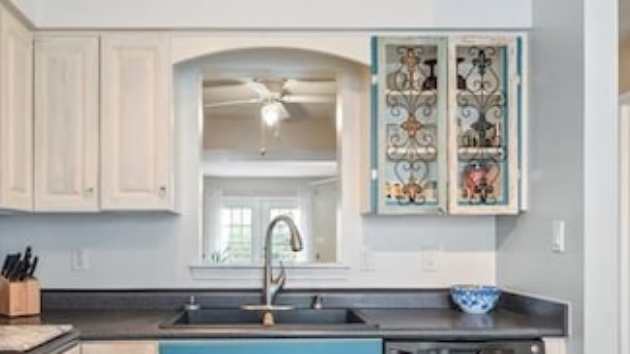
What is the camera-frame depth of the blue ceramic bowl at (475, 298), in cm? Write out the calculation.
Opposite edges: (450, 296), (500, 296)
True size across the line of sight ≈ 23.1 cm
Size in pixels = 500 - 450 = 50 px
Focal length ≈ 600 px
Depth = focal length × true size / size in pixels = 600 × 23.1 / 50 = 277.2 cm
